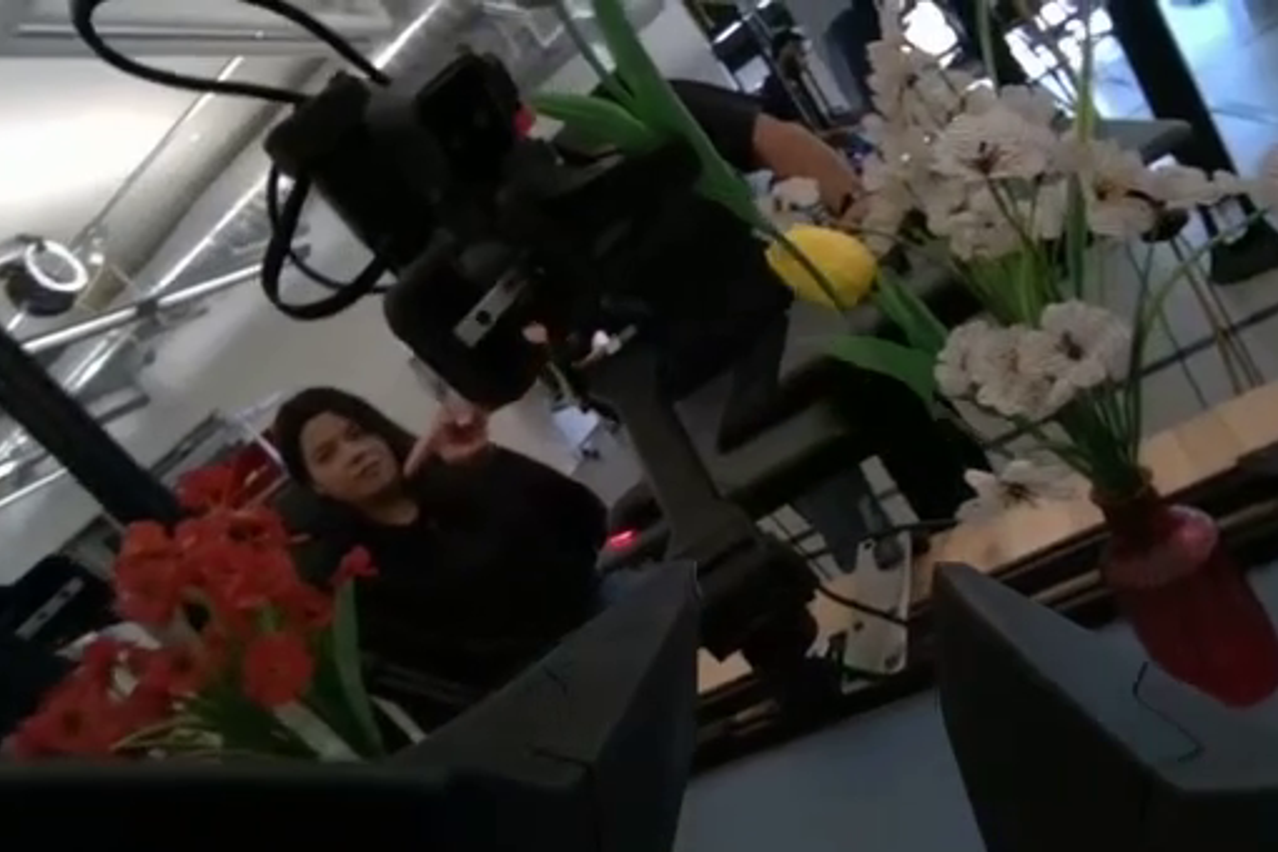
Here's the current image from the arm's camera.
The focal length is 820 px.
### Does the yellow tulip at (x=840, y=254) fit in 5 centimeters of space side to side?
Yes

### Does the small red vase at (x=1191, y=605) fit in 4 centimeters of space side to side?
No

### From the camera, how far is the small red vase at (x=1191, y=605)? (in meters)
Maybe 0.379 meters.

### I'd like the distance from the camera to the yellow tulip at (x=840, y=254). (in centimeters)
The depth is 34.9 centimeters.

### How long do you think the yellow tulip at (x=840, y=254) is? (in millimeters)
Roughly 50 millimeters.

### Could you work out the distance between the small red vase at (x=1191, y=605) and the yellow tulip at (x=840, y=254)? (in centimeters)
They're about 23.2 centimeters apart.

